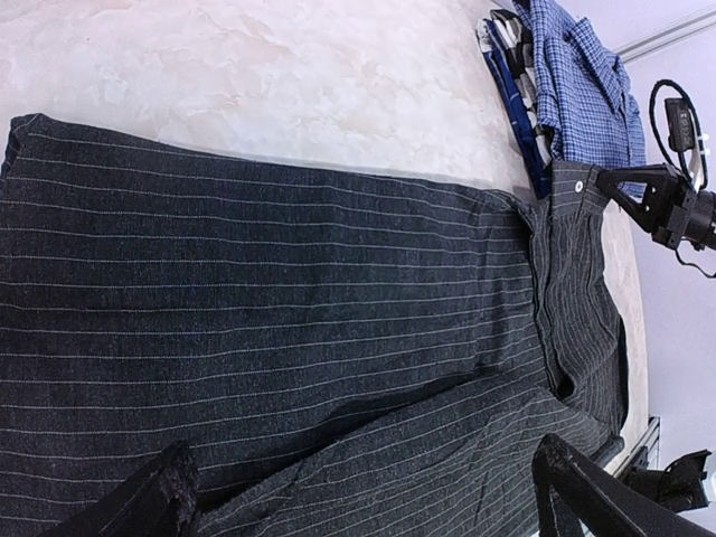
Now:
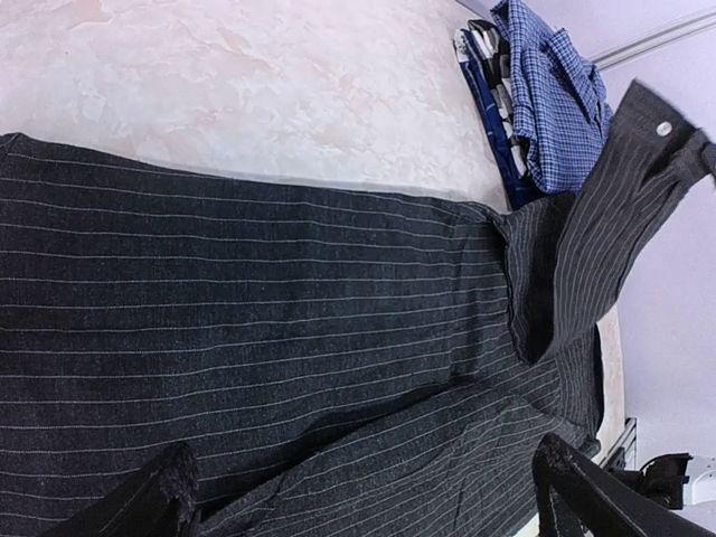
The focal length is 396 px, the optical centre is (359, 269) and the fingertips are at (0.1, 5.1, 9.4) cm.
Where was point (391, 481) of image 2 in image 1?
[412, 472]
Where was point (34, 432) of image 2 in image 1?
[47, 412]
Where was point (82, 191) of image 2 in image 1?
[102, 171]
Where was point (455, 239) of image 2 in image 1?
[480, 228]
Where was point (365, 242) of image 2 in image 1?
[389, 227]
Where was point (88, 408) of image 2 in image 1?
[104, 389]
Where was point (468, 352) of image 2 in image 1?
[493, 343]
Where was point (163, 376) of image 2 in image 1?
[181, 358]
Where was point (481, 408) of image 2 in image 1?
[506, 400]
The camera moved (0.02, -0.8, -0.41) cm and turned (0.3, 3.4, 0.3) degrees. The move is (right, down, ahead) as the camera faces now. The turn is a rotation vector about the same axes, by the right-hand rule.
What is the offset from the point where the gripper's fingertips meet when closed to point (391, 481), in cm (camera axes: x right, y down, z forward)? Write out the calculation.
In image 1: (412, 472)
Lens distortion: too large to triangulate
Depth ≈ 22.4 cm
Right of the camera ≈ 2.0 cm
Down from the camera ≈ 13.3 cm
From the fingertips = (right, down, depth) - fingertips = (2.0, 13.3, 22.4) - (0.1, 5.1, 9.4) = (1.9, 8.2, 13.0) cm
Would closing now pinch that exact spot? no
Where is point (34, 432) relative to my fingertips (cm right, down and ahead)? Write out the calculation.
In image 1: (47, 412)
Lens distortion: too large to triangulate
Depth ≈ 12.4 cm
Right of the camera ≈ -14.6 cm
Down from the camera ≈ 7.3 cm
From the fingertips = (right, down, depth) - fingertips = (-14.6, 7.3, 12.4) - (0.1, 5.1, 9.4) = (-14.7, 2.2, 3.0) cm
Would closing now pinch that exact spot? no
